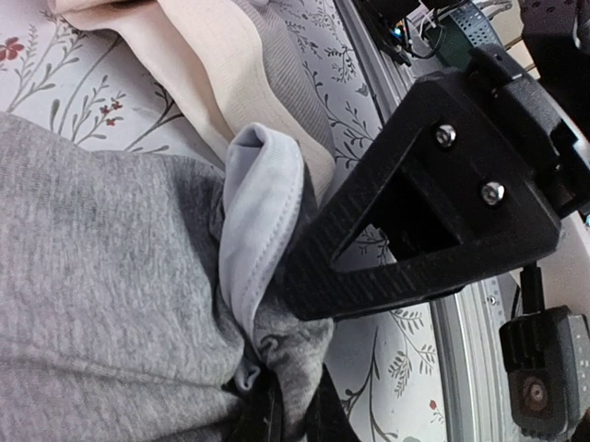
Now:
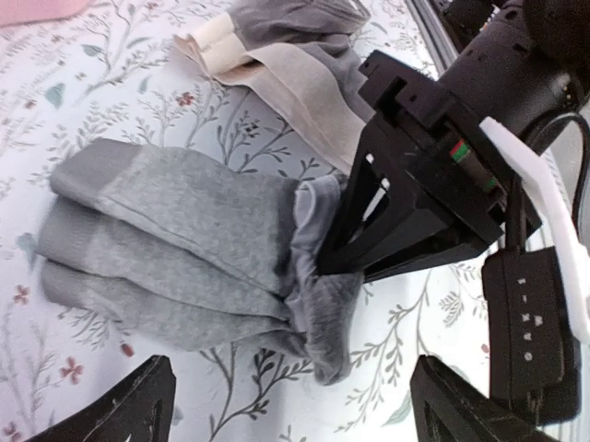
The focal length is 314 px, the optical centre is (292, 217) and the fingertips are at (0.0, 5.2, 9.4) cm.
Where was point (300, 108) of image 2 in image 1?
[201, 78]
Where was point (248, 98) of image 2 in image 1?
[112, 54]
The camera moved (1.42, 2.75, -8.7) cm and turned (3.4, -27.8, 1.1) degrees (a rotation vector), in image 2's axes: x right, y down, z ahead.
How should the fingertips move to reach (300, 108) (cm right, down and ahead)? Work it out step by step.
In image 1: (201, 78)
Lens distortion: too large to triangulate
Depth ≈ 20.0 cm
Right of the camera ≈ 0.5 cm
Down from the camera ≈ -7.2 cm
From the fingertips = (right, down, depth) - fingertips = (0.5, -7.2, 20.0) - (0.0, 5.2, 9.4) = (0.5, -12.4, 10.6) cm
Between the fingers? no
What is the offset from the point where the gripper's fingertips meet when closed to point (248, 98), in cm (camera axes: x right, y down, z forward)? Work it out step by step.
In image 1: (112, 54)
Lens distortion: too large to triangulate
Depth ≈ 22.3 cm
Right of the camera ≈ -3.3 cm
Down from the camera ≈ -8.9 cm
From the fingertips = (right, down, depth) - fingertips = (-3.3, -8.9, 22.3) - (0.0, 5.2, 9.4) = (-3.3, -14.1, 12.9) cm
Between the fingers? no
